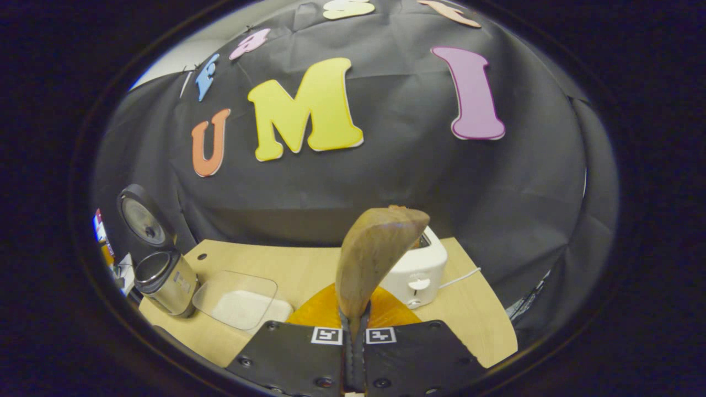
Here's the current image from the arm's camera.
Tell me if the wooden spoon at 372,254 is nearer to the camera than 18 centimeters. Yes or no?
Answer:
Yes
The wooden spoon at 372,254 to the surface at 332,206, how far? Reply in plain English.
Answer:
The segment joining the wooden spoon at 372,254 and the surface at 332,206 has a length of 40.3 centimeters.
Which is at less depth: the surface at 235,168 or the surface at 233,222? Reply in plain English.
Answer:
In the comparison between the surface at 235,168 and the surface at 233,222, the closer to the camera is the surface at 235,168.
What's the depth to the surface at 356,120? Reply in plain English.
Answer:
The scene depth at the surface at 356,120 is 36.9 centimeters.
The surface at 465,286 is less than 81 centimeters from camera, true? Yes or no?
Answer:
Yes
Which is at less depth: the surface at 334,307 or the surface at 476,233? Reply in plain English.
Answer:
Depth-wise, of the surface at 334,307 and the surface at 476,233, the nearer is the surface at 334,307.
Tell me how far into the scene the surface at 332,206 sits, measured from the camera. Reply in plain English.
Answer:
The camera is separated from the surface at 332,206 by 47.4 centimeters.
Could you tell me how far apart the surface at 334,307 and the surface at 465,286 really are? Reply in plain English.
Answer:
As the crow flies, the surface at 334,307 to the surface at 465,286 is 40.5 centimeters.
